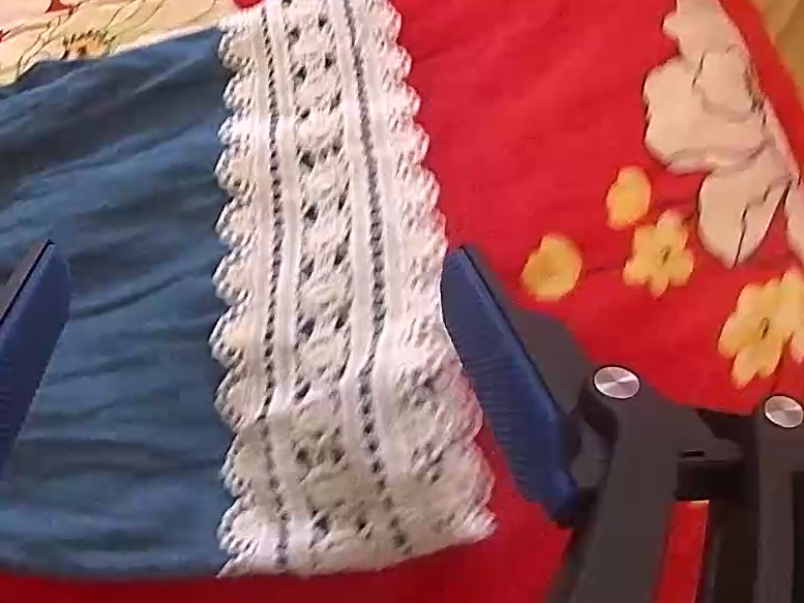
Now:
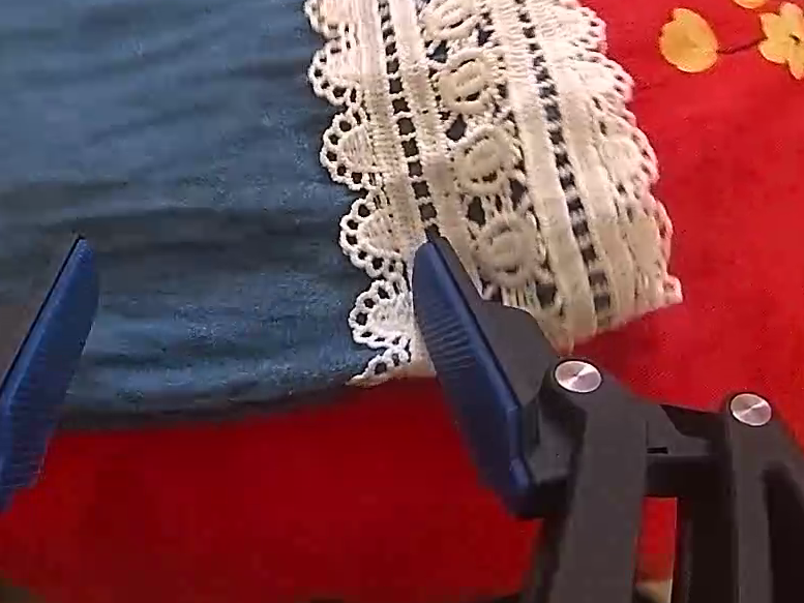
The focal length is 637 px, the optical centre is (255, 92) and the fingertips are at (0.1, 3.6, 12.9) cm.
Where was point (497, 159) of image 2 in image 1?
[322, 422]
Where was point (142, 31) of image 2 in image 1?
[91, 279]
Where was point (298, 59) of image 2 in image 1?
[205, 325]
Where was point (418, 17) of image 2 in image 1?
[297, 293]
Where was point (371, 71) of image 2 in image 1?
[255, 338]
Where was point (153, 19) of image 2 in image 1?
[100, 267]
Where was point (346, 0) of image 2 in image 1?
[248, 267]
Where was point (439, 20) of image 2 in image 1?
[311, 299]
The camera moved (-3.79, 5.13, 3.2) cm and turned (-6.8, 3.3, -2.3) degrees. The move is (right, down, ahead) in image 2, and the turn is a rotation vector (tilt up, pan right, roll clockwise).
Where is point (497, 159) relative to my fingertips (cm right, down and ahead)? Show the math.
Same point in image 1: (322, 422)
Lens distortion: large, but it has little effect on this depth
Without the rotation = (322, 422) rotated by (6.8, -3.3, 2.3) degrees = (271, 332)
Disparity in x = 271 - 497 = -226 px
Pixels from centre = 271 - 255 = 16 px
Depth = (focal length * move right - pixels from centre * move ahead) / disparity = (637 * (-3.79) - 16 * 3.2) / (-226) = (-2414.23 - 51.2) / (-226) = -2465.43 / (-226) = 10.9 cm
Right of the camera ≈ 4.4 cm
Down from the camera ≈ 1.2 cm
From the fingertips = (right, down, depth) - fingertips = (4.4, 1.2, 10.9) - (0.1, 3.6, 12.9) = (4.3, -2.4, -2.0) cm
If I closed now, would that point be between the fingertips? no
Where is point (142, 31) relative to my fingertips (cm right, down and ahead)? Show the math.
Same point in image 1: (91, 279)
Lens distortion: too large to triangulate
Estimated depth ≈ 16.8 cm
Right of the camera = (x - centre x) * depth / focal length = (142 - 255) * 16.8 / 637 = -3.0 cm
Down from the camera = (y - centre y) * depth / focal length = (31 - 92) * 16.8 / 637 = -1.6 cm
From the fingertips = (right, down, depth) - fingertips = (-3.0, -1.6, 16.8) - (0.1, 3.6, 12.9) = (-3.1, -5.2, 3.9) cm
If I closed now, would that point be between the fingertips? no
